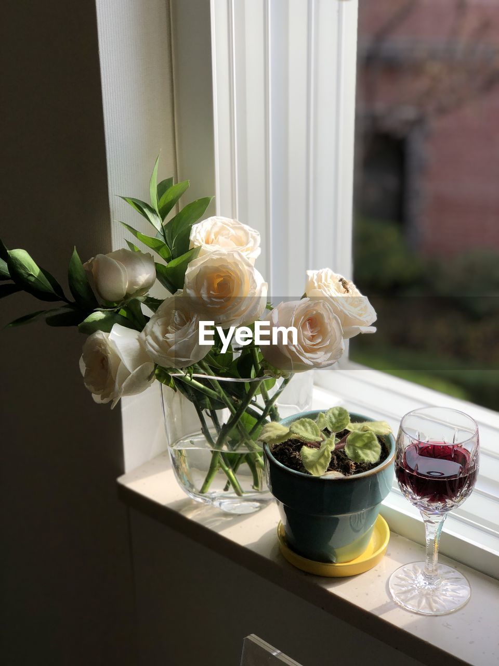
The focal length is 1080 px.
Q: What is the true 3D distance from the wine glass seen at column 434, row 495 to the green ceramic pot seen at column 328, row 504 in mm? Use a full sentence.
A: The actual distance between the wine glass seen at column 434, row 495 and the green ceramic pot seen at column 328, row 504 is close to 87 millimetres.
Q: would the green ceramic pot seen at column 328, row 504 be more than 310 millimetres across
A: Nope
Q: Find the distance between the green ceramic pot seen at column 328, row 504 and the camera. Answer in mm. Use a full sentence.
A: The depth of the green ceramic pot seen at column 328, row 504 is 893 millimetres.
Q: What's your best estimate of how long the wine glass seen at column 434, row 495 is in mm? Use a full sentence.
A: The span of the wine glass seen at column 434, row 495 along its longest direction is 173 millimetres.
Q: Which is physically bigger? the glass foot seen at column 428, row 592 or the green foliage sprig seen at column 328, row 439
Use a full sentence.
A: The larger object between the glass foot seen at column 428, row 592 and the green foliage sprig seen at column 328, row 439 turns out to be the green foliage sprig.
